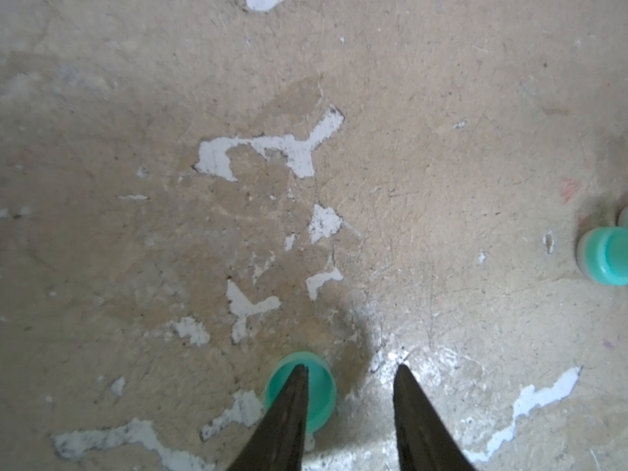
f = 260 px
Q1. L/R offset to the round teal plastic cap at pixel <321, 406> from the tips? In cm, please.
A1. left 1.2 cm

